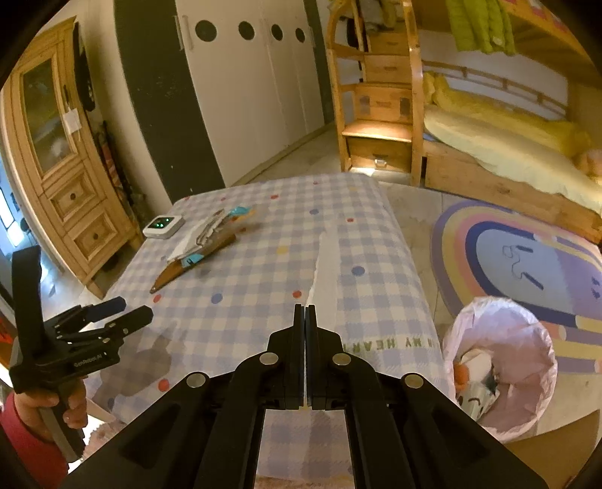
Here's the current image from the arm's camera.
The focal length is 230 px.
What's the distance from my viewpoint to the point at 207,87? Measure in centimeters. 97.4 centimeters.
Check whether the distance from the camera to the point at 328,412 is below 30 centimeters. Yes.
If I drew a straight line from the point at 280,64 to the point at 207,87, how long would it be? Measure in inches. 31.1 inches.
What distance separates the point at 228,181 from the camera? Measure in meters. 1.377 meters.
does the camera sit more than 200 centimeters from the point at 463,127 No.
